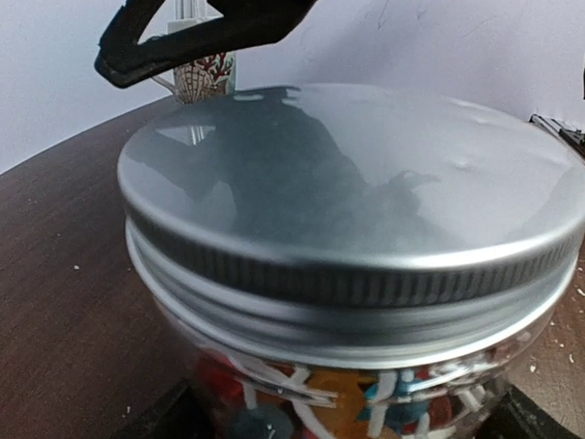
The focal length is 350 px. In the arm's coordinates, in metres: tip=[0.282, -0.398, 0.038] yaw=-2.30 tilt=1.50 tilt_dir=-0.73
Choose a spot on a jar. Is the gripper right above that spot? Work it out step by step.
Jar: pixel (354, 251)
Where the gripper would land: (341, 436)
Offset right in the picture ≈ 0.000 m
Offset up in the picture ≈ -0.021 m (as if seen from straight overhead; perspective puts the point's pixel above the landing spot)
Picture right, in the arm's axes = (cos(yaw), sin(yaw)) = (cos(-2.30), sin(-2.30)) = (-0.666, -0.746)
Picture up, in the arm's axes = (-sin(yaw), cos(yaw)) = (0.746, -0.666)
Move = offset right × picture right + offset up × picture up = 0.000 × (-0.666, -0.746) + (-0.021) × (0.746, -0.666) = (-0.016, 0.014) m
Target = tip + move = (0.282, -0.398) + (-0.016, 0.014) = (0.266, -0.384) m
Length of the move = √((-0.016)² + 0.014²) = 0.021 m
Lined up (within 0.02 m)? 0.021 ≥ 0.02, so no
